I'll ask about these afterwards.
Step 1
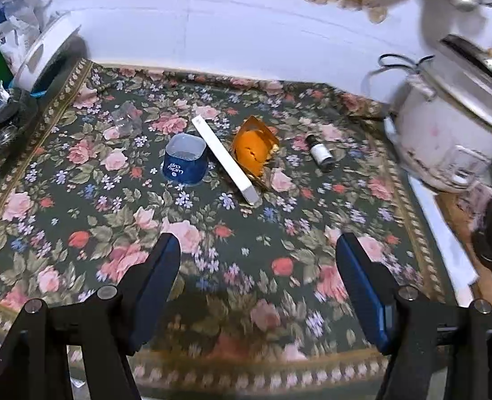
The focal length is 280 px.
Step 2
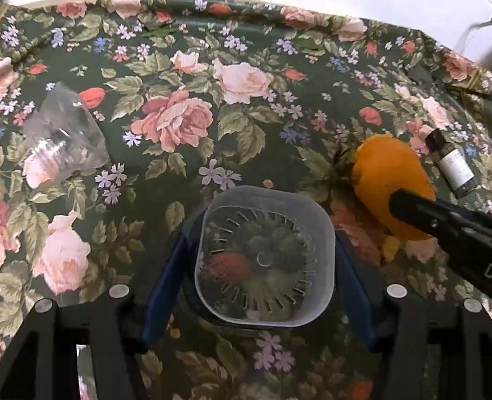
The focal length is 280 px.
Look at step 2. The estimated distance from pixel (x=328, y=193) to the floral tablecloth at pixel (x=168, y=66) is 6.8 inches.
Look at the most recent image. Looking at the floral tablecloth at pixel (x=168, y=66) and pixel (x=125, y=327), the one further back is the floral tablecloth at pixel (x=168, y=66).
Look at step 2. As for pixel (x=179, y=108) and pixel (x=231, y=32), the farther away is pixel (x=231, y=32).
